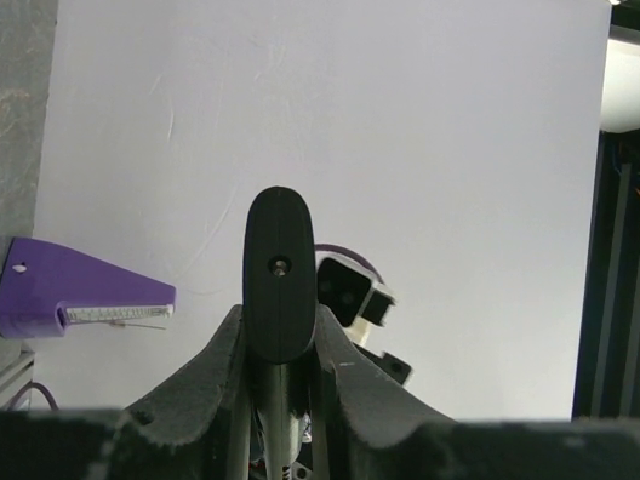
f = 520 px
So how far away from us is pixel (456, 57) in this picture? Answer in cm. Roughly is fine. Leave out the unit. 91
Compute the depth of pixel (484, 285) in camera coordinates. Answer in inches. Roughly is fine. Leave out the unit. 37
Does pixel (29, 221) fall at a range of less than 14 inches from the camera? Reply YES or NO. NO.
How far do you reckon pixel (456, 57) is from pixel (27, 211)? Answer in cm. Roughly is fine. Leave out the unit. 72
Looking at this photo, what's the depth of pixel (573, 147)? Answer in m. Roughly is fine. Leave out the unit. 0.97
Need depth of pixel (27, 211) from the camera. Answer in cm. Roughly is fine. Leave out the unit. 65
